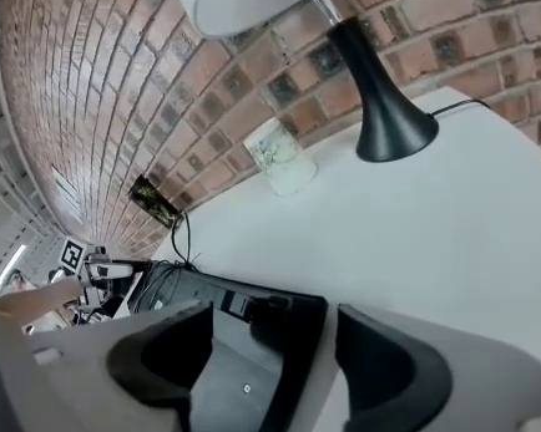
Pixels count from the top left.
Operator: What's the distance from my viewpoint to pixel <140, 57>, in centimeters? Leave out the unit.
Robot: 27.4
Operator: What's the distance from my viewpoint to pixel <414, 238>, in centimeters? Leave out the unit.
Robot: 10.9
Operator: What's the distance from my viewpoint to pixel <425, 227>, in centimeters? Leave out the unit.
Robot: 10.7
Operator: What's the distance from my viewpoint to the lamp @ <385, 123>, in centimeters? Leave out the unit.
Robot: 15.9
